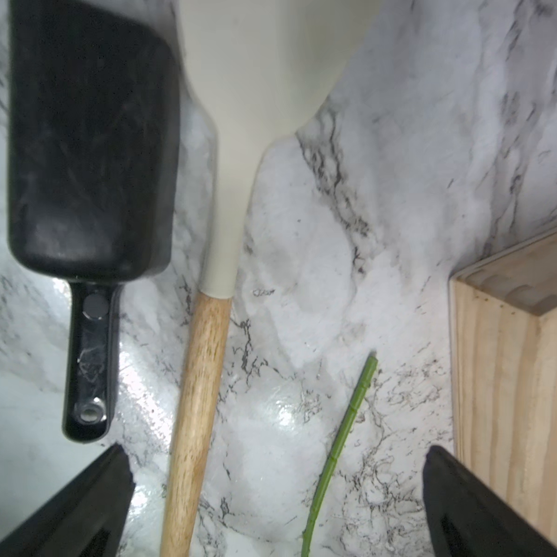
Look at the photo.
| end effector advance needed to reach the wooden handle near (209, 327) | 4 centimeters |
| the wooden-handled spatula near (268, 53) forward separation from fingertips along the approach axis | 6 centimeters |
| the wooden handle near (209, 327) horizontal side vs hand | left |
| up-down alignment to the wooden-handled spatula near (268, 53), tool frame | 11 centimeters up |
